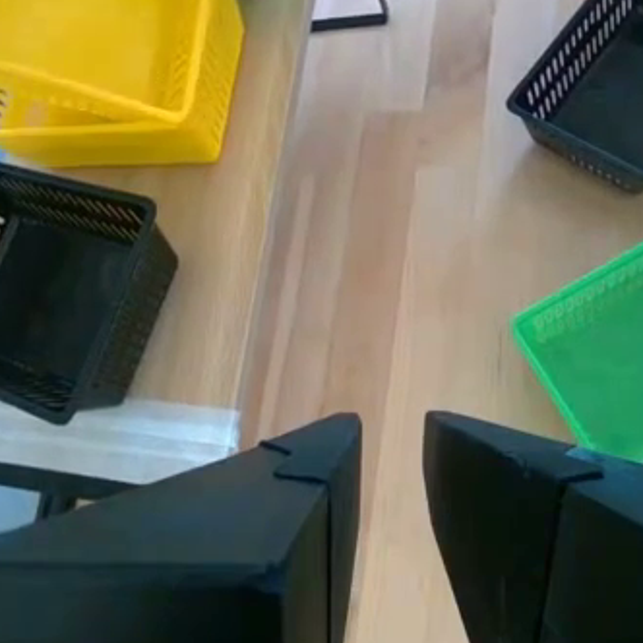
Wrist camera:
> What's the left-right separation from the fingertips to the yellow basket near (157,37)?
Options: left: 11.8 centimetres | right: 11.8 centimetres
left: 11.8 centimetres
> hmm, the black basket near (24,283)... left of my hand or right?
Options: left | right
left
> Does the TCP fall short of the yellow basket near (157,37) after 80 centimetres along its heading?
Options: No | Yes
No
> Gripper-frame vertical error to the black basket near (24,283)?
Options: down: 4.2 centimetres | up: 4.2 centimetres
down: 4.2 centimetres
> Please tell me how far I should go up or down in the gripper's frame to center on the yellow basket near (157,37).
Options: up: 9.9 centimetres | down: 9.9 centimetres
up: 9.9 centimetres
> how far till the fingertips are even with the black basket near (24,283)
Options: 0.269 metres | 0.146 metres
0.269 metres
